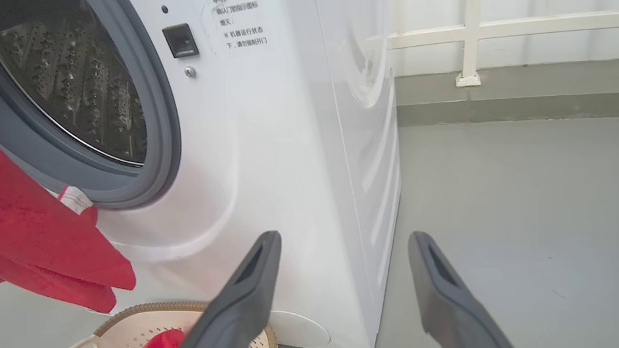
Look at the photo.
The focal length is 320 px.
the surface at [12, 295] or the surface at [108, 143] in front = the surface at [108, 143]
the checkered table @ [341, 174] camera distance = no checkered table visible
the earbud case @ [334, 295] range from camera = not visible
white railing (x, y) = [472, 18]
